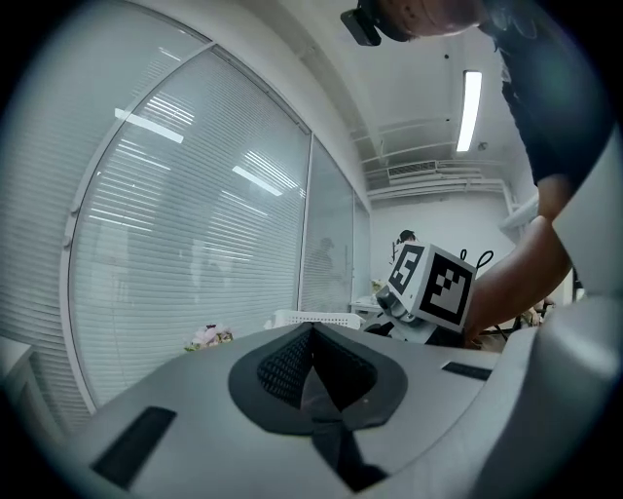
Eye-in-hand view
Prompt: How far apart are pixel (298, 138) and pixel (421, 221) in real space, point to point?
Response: 264.0 cm

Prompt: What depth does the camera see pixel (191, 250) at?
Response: 46.8 cm

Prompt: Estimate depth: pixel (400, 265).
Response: 14.7 cm

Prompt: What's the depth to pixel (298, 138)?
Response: 101.0 cm

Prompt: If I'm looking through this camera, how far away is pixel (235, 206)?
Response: 62.4 cm

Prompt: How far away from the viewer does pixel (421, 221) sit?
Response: 241.8 cm

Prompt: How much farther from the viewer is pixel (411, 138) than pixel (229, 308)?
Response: 124.3 cm

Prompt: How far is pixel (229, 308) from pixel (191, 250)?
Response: 29.7 cm

